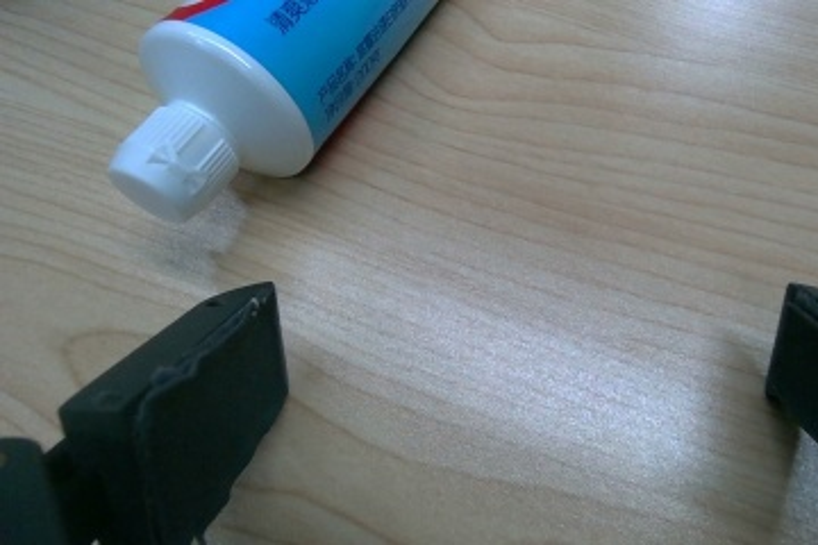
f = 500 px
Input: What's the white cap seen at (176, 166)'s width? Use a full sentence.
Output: Edge to edge, the white cap seen at (176, 166) spans 2.0 centimetres.
